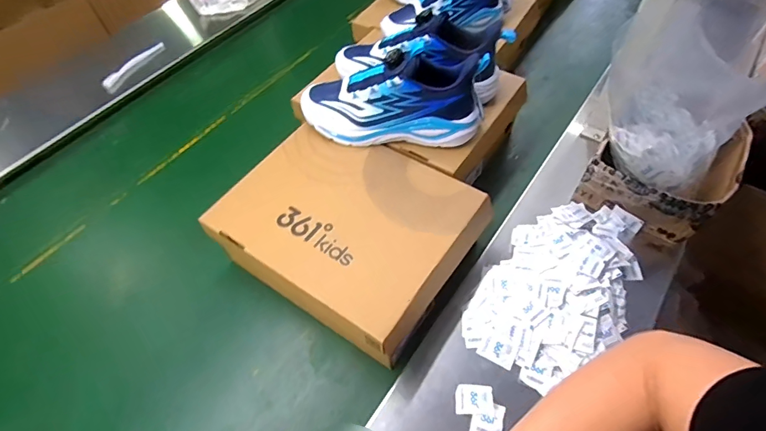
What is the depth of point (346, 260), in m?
0.55
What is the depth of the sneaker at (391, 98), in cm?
61.3
